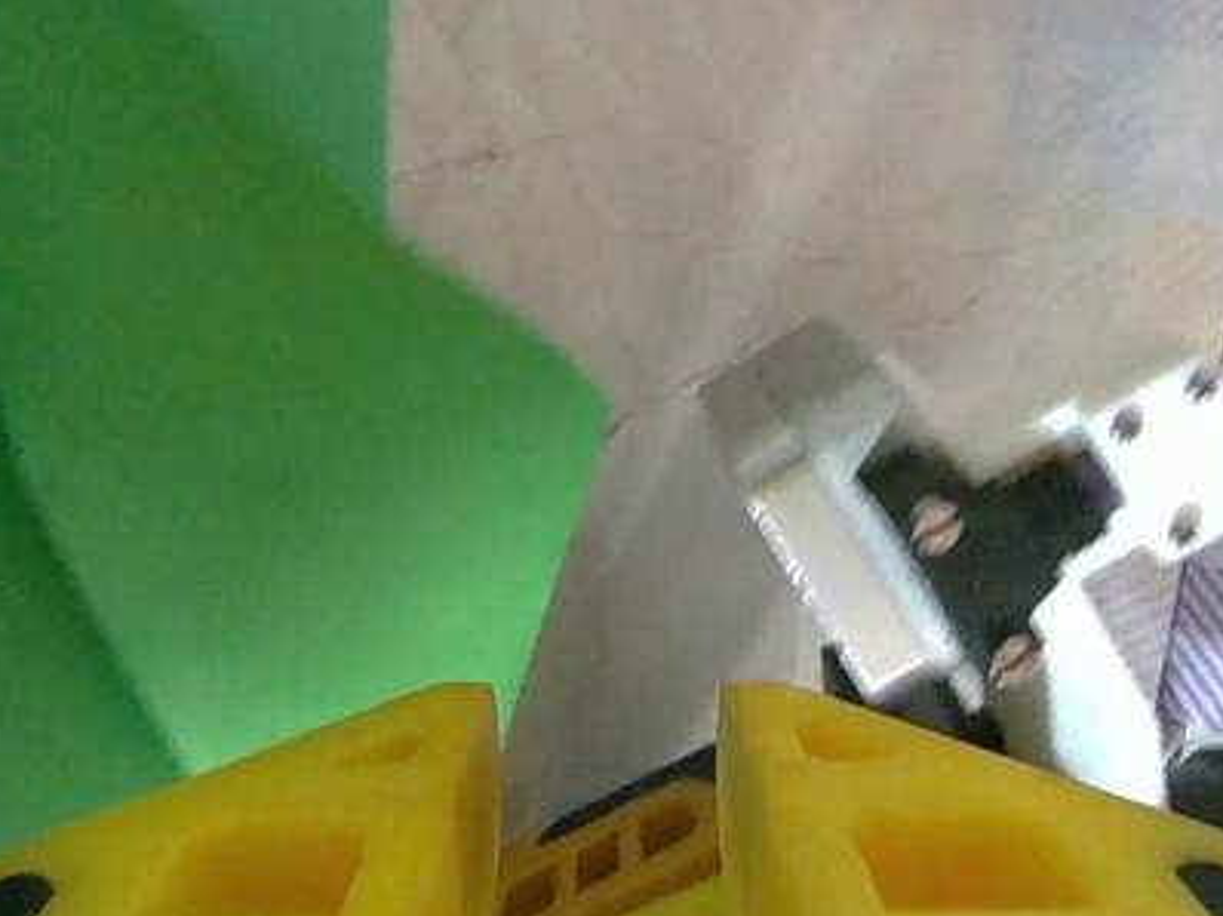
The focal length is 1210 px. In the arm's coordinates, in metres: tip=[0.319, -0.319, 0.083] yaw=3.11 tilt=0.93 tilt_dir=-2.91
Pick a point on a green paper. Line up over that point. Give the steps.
Green paper: at (302, 468)
Going straight down, the gripper lands at: (142, 534)
Gap right in the image ≈ 0.021 m
Gap up in the image ≈ 0.001 m
Image right, in the arm's axes = (cos(yaw), sin(yaw)) = (cos(3.11), sin(3.11)) = (-1.000, 0.032)
Image up, in the arm's axes = (-sin(yaw), cos(yaw)) = (-0.032, -1.000)
Move = gap right × image right + gap up × image up = 0.021 × (-1.000, 0.032) + 0.001 × (-0.032, -1.000) = (-0.021, 0.000) m
New position = tip + move = (0.319, -0.319) + (-0.021, 0.000) = (0.298, -0.319) m
Length of the move = √((-0.021)² + 0.000²) = 0.021 m
Already lined up (within 0.02 m)? 0.021 ≥ 0.02, so no
